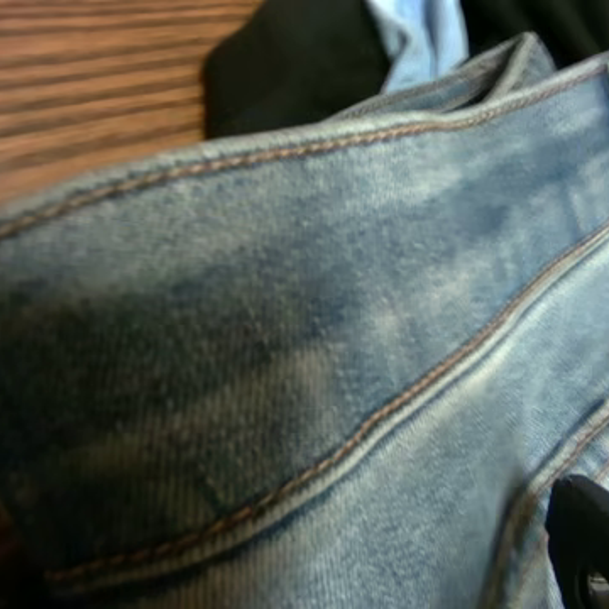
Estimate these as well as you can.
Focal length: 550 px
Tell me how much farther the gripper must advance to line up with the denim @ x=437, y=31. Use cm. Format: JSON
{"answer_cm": 11.0}
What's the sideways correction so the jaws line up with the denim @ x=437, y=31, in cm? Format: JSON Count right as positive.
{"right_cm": 2.4}
